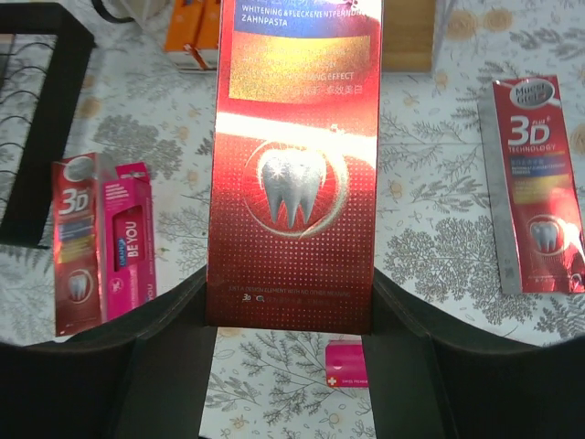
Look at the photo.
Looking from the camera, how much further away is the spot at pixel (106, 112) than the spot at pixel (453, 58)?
about 7.0 cm
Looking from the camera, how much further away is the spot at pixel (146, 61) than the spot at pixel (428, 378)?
about 39.0 cm
